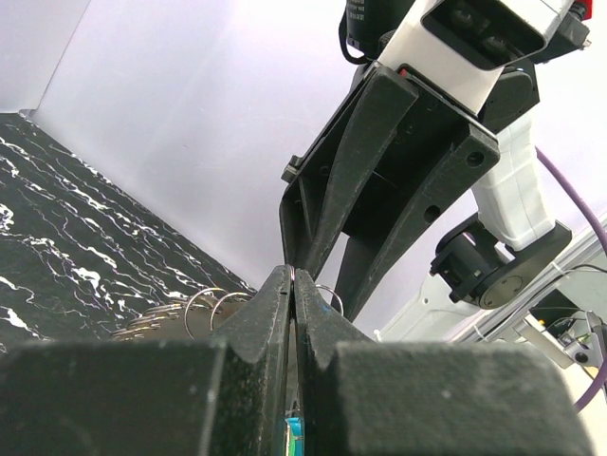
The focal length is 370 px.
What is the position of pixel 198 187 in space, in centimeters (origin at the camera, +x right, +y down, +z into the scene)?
(-20.6, -9.1, 78.2)

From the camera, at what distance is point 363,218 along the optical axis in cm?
22.1

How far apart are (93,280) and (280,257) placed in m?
0.38

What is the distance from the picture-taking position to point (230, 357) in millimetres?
35

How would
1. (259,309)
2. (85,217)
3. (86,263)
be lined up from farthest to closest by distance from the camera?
(85,217) > (86,263) > (259,309)

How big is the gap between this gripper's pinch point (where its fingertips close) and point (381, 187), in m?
0.09

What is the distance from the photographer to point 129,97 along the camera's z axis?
2.435 feet

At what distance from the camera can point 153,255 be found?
674mm

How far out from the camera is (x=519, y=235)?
0.40m

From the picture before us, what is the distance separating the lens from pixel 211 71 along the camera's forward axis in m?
0.70

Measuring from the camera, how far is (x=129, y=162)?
0.79 m

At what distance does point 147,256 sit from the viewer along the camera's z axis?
2.161 feet

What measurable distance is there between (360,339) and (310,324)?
13mm

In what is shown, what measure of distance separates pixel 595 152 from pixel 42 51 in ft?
3.44

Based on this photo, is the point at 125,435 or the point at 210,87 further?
the point at 210,87

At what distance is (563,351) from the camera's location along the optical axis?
842 mm

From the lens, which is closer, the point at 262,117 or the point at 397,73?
the point at 397,73

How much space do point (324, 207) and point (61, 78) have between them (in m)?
0.81

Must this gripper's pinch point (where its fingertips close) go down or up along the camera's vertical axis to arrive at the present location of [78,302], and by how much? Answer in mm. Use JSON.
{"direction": "down", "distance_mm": 77}

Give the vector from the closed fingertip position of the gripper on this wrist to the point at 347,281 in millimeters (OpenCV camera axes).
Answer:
(29, 9, 50)

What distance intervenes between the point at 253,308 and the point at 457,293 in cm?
40.9

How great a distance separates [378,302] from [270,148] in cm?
41.6

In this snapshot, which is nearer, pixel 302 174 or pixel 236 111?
pixel 302 174

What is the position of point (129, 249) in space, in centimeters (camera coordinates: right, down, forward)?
(-29.0, 3.2, 64.3)

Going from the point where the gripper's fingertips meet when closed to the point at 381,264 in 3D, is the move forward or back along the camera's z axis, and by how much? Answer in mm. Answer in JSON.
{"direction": "forward", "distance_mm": 33}

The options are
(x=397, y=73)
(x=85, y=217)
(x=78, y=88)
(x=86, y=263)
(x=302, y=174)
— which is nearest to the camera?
(x=397, y=73)

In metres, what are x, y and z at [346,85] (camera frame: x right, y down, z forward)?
(0.092, -0.266, 0.682)
